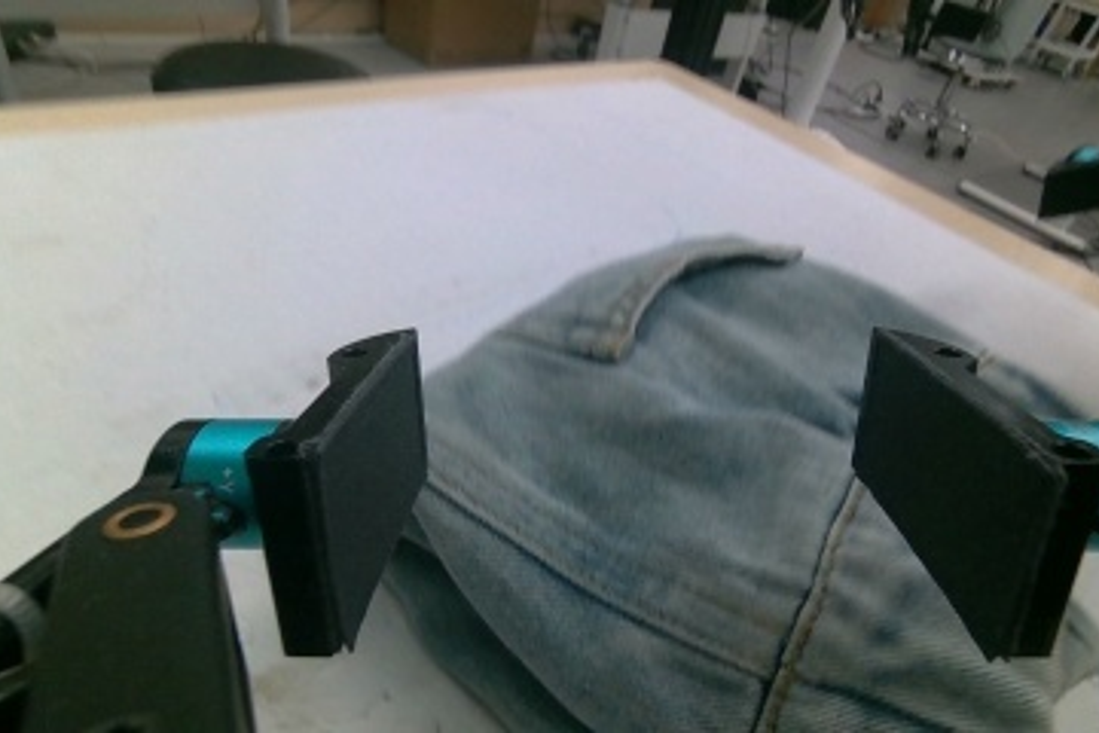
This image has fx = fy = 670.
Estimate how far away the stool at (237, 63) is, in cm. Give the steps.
True span: about 25.5 cm
Edge pixels: (152, 70), (332, 57)
Span in the image = sqrt((332 - 152)^2 + (70 - 57)^2) = 180 px
Distance = focal length * true span / span in the image = 670 * 25.5 / 180 = 94.9 cm
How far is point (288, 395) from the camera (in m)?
0.217
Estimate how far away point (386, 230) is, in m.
0.303
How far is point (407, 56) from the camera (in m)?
2.432
